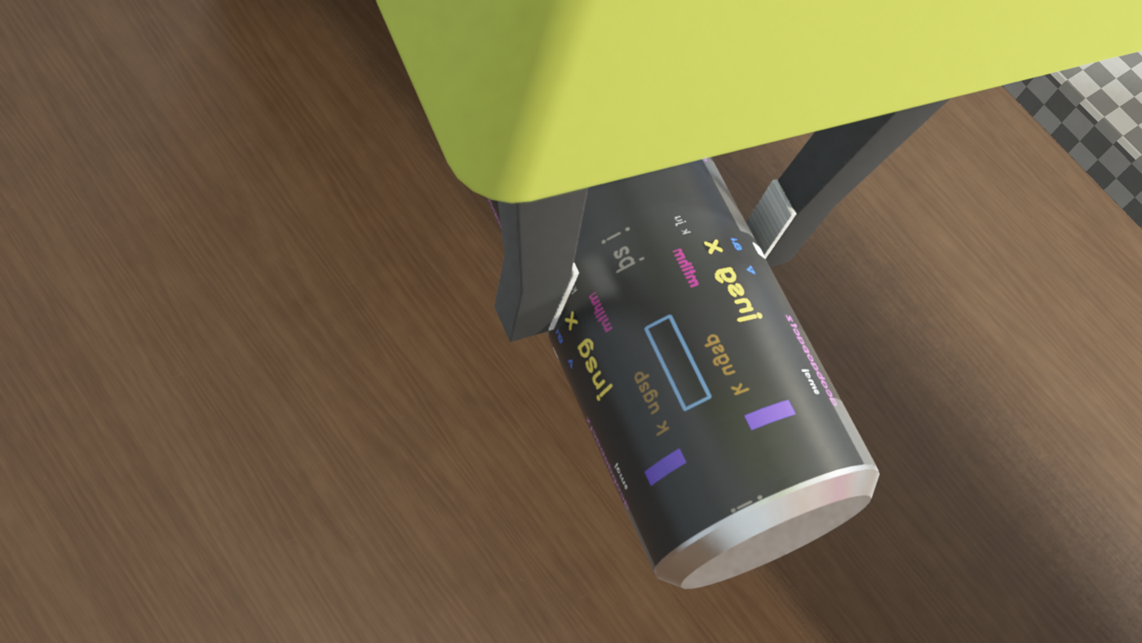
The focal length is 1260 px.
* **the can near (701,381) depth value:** 259 millimeters
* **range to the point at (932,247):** 1485 millimeters
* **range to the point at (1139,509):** 1377 millimeters
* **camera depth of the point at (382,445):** 1224 millimeters
